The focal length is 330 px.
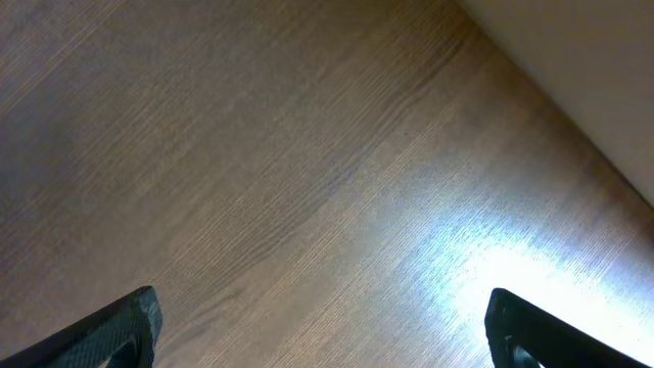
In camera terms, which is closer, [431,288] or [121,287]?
[121,287]

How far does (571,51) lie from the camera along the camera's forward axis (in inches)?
11.66

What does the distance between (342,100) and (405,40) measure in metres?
0.094

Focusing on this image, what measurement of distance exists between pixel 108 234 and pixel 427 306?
1.071 ft

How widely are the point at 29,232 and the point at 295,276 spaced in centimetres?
25.1

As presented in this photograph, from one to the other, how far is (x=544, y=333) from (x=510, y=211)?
33.1cm

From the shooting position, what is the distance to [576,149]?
37.2cm

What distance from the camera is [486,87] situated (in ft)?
1.177

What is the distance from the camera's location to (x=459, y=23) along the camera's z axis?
1.165ft

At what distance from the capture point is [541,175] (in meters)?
0.366

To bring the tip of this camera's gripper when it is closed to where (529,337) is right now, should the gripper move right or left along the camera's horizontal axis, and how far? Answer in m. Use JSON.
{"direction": "right", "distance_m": 0.047}

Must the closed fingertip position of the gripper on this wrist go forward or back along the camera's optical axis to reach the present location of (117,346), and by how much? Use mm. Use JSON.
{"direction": "back", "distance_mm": 19}

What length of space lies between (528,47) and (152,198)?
401 mm

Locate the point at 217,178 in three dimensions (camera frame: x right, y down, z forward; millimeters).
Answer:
(-105, -4, 325)

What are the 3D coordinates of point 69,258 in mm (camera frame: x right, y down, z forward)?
(-238, 71, 308)

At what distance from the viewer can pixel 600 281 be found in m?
0.375

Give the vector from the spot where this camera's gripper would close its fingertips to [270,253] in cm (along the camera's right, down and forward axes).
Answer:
(-5.3, 3.5, 23.6)

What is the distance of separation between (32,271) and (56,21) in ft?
0.766

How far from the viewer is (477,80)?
358mm

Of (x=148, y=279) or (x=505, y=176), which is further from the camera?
(x=505, y=176)

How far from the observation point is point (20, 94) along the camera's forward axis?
0.304m

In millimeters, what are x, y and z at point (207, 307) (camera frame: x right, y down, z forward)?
(-114, 122, 323)

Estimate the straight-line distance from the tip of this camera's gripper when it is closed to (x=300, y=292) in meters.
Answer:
0.252

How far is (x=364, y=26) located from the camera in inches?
13.50
